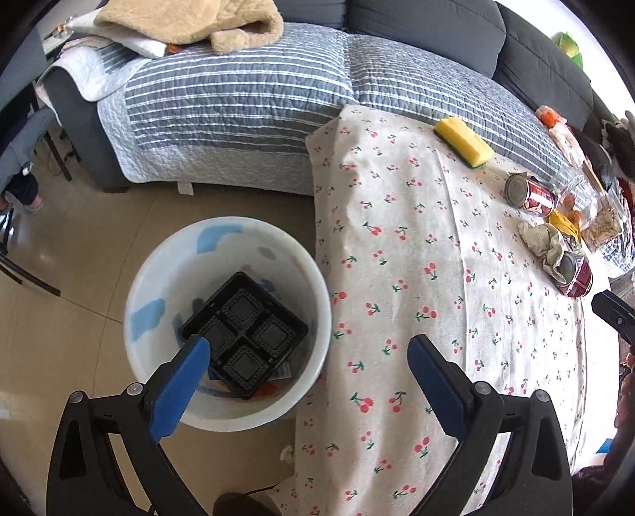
**Estimate the camera's range to the spot at pixel (137, 158).
(A) 41.7 cm
(B) 19.8 cm**
A

**How far into the scene is the spot at pixel (177, 79), counting from the camera?
(A) 28.0 cm
(B) 45.3 cm**
A

**What's the depth to the spot at pixel (137, 206)?
(A) 56.6 cm
(B) 32.0 cm**
A

**camera to the spot at pixel (251, 151) distance pls
(A) 40.8 cm
(B) 76.4 cm**
A

**Distance of the spot at pixel (162, 397) from the lens?
(A) 3.0 cm
(B) 1.5 cm
(C) 6.2 cm
(D) 0.7 cm**
C

**Could you work out the distance between the spot at pixel (158, 310) and the spot at pixel (251, 151)?
(A) 71.8 cm
(B) 341.3 cm
(C) 32.9 cm
(D) 156.5 cm**
C

**The spot at pixel (137, 206) from the spot at pixel (177, 79), distance?
(A) 68.8 cm
(B) 42.5 cm
(C) 26.3 cm**
B

**Guess how far the spot at pixel (158, 310) is from the lens.
(A) 5.0 cm
(B) 21.4 cm
(C) 44.4 cm
(D) 10.3 cm**
B

